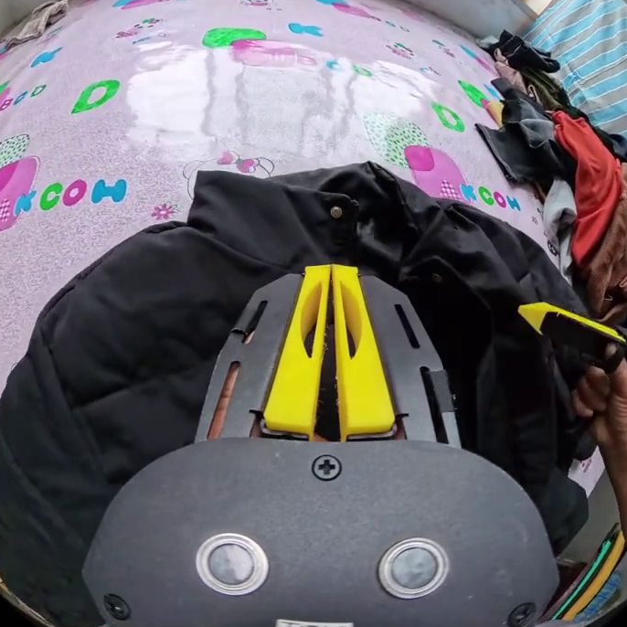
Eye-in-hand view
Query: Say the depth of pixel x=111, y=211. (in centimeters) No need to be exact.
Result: 19 cm
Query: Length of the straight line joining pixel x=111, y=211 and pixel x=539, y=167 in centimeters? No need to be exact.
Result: 71 cm
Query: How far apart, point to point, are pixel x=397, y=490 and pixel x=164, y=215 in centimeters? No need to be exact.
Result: 26 cm
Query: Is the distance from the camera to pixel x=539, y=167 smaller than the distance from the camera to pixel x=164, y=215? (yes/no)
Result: No
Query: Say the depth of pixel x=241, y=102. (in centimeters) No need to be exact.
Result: 24 cm
